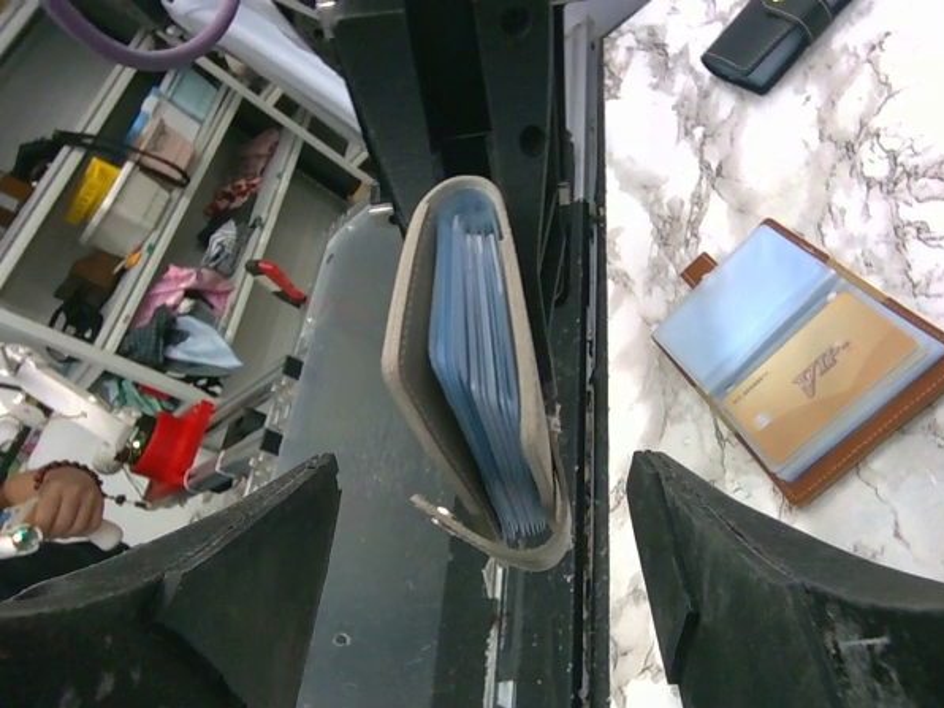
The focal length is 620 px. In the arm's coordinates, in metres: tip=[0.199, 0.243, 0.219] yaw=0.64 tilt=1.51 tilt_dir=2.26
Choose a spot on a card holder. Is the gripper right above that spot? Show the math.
Card holder: at (772, 32)
Going straight down, the gripper lands at: (487, 466)
Offset right in the image ≈ 0.088 m
Offset up in the image ≈ 0.369 m
Image right, in the arm's axes = (cos(yaw), sin(yaw)) = (cos(0.64), sin(0.64)) = (0.802, 0.597)
Image up, in the arm's axes = (-sin(yaw), cos(yaw)) = (-0.597, 0.802)
Move = offset right × image right + offset up × image up = 0.088 × (0.802, 0.597) + 0.369 × (-0.597, 0.802) = (-0.150, 0.348) m
Goal = tip + move = (0.199, 0.243) + (-0.150, 0.348) = (0.049, 0.591) m
Distance to move = √((-0.150)² + 0.348²) = 0.379 m
Lined up (within 0.02 m)? 0.379 ≥ 0.02, so no
